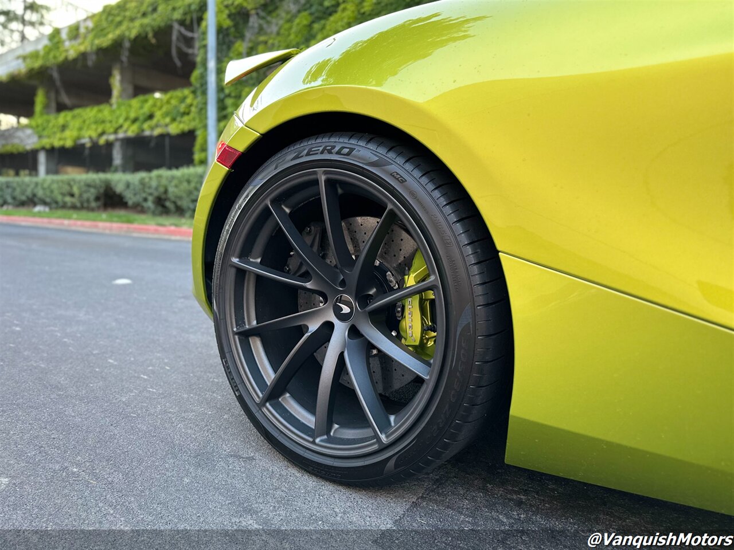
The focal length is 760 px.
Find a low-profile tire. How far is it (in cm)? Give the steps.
Position in the image: (354, 309)
Opposite edges: (321, 136), (401, 479)
Apparent size = √((401 - 321)² + (479 - 136)²) = 352 px
Actual size ≈ 68.6 cm
Distance from the camera = focal length × actual size / apparent size = 760 × 68.6 / 352 = 148.1 cm
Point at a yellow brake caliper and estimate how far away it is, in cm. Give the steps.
Position in the image: (418, 312)
Opposite edges: (416, 251), (421, 356)
Apparent size = √((421 - 416)² + (356 - 251)²) = 105 px
Actual size ≈ 20.4 cm
Distance from the camera = focal length × actual size / apparent size = 760 × 20.4 / 105 = 147.7 cm
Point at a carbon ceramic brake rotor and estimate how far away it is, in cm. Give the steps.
Position in the image: (387, 263)
Opposite edges: (362, 216), (383, 394)
Apparent size = √((383 - 362)² + (394 - 216)²) = 179 px
Actual size ≈ 37.5 cm
Distance from the camera = focal length × actual size / apparent size = 760 × 37.5 / 179 = 159.2 cm
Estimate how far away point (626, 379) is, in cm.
117.5
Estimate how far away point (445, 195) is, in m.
1.320
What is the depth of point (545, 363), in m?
1.236
